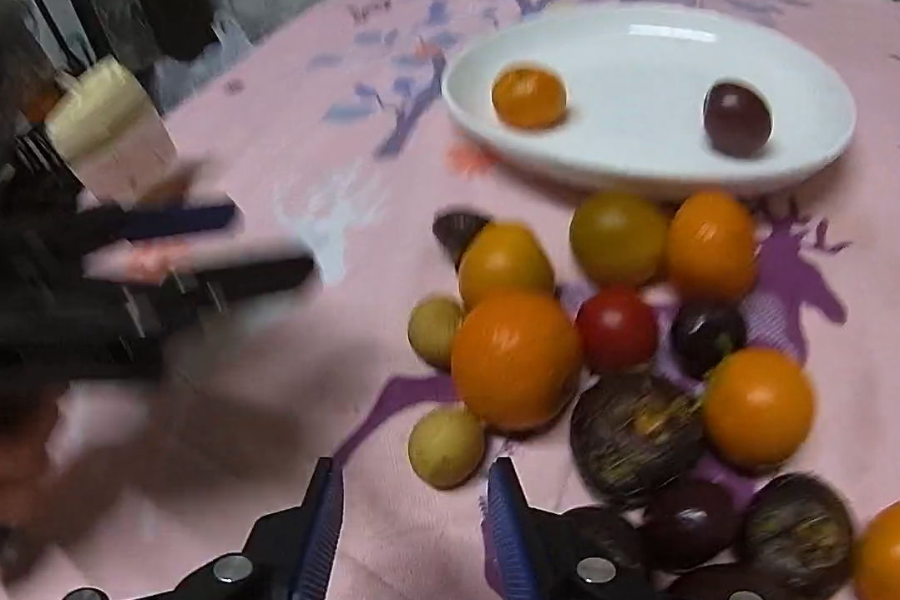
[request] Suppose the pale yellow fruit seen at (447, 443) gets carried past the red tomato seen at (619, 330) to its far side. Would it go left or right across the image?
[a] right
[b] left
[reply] a
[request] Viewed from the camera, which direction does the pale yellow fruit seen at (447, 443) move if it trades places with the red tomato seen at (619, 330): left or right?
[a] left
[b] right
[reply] b
